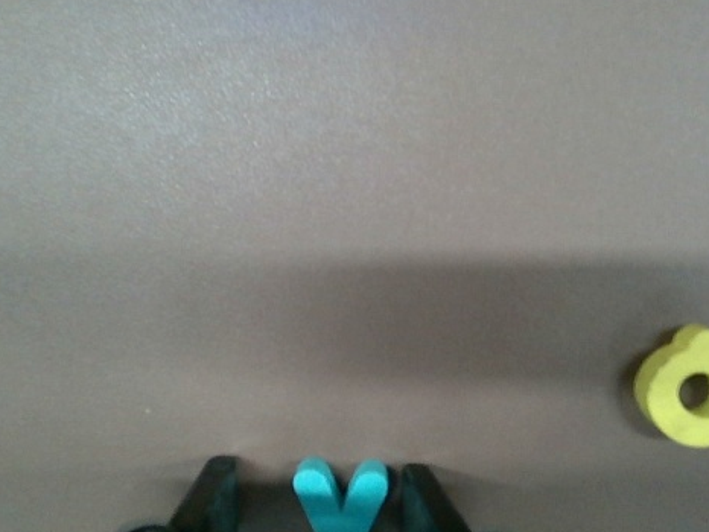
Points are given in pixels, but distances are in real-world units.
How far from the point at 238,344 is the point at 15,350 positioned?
61 millimetres

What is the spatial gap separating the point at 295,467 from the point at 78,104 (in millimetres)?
108

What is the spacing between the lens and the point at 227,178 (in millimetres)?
148

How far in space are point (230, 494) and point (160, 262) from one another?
6.2 centimetres

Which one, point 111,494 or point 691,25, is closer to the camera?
point 691,25

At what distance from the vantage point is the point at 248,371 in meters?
0.152

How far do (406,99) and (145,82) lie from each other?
0.065 metres

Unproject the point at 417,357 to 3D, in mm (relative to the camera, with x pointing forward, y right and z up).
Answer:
(148, 16, -23)

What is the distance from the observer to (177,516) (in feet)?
0.419

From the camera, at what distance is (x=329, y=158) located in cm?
14.5

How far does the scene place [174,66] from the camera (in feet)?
0.479

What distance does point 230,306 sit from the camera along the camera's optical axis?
0.494ft

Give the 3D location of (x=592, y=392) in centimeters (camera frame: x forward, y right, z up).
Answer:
(14.5, 5.9, -3.2)

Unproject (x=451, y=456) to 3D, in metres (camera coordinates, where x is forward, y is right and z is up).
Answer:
(0.150, 0.025, -0.049)

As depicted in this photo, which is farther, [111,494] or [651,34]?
[111,494]

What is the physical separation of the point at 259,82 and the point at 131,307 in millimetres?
66

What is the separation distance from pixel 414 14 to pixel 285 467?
11.8 cm

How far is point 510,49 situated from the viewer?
13.9 centimetres

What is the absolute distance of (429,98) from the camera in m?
0.142

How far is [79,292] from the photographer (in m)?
0.154
